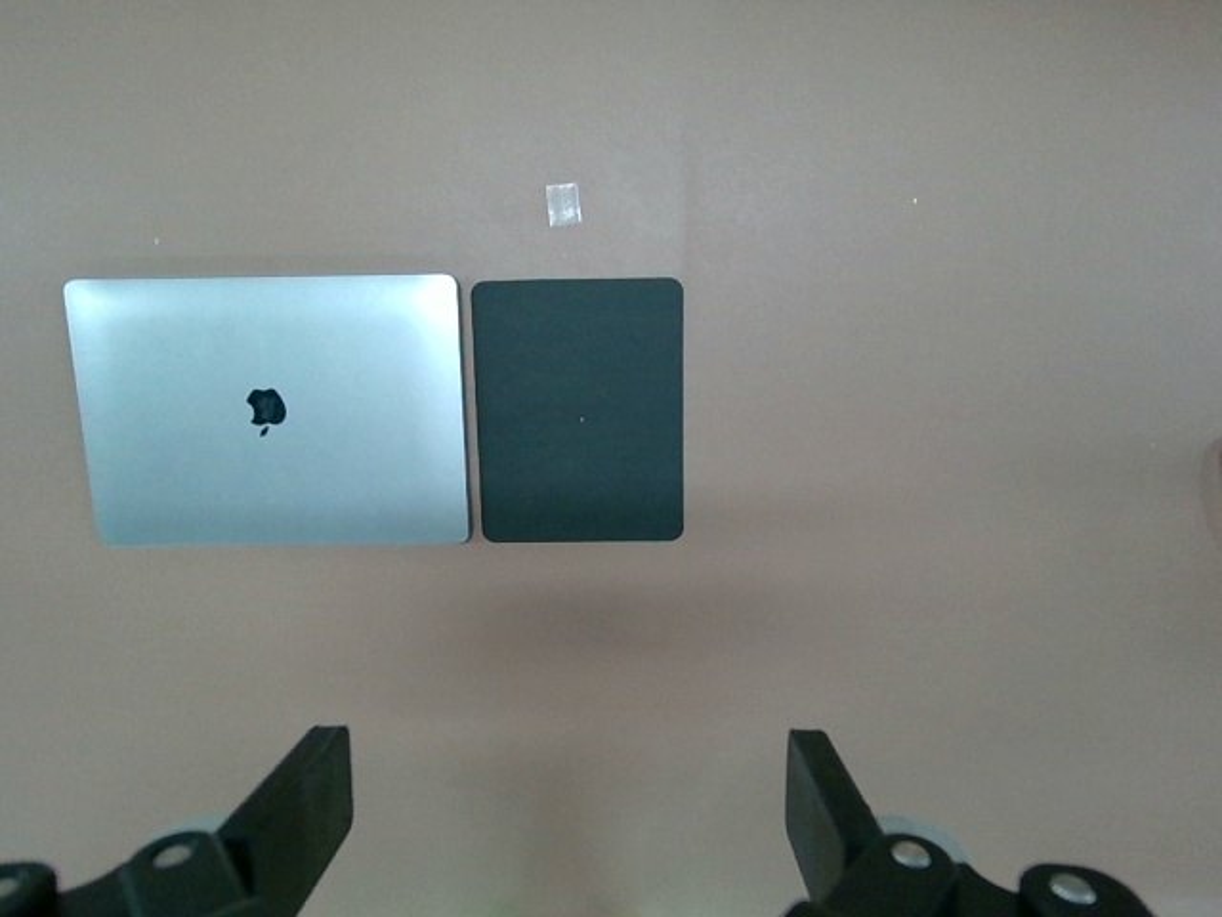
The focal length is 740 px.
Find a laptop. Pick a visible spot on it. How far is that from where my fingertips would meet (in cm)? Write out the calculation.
Where the fingertips would meet: at (570, 746), depth ~ 16.4 cm
Laptop: at (260, 409), depth ~ 58.3 cm
Ahead = object depth - fingertip depth = 58.3 - 16.4 = 41.9 cm
Right of the fingertips ~ -27.2 cm
Down from the fingertips ~ -10.7 cm
Distance = sqrt(ahead**2 + right**2 + down**2) = sqrt(41.9**2 + (-27.2)**2 + (-10.7)**2) = 51.1 cm
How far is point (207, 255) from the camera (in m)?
0.566
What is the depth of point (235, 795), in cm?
64.8
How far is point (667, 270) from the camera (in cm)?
56.5
